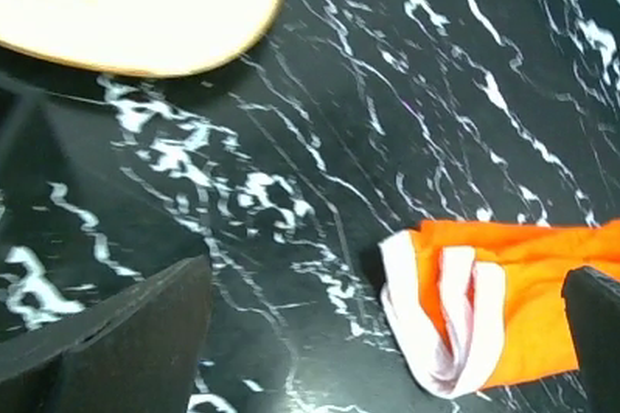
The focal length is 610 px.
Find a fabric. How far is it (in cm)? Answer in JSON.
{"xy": [474, 305], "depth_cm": 34.6}
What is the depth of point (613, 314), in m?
0.117
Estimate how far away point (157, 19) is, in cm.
37.0
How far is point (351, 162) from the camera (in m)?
0.396
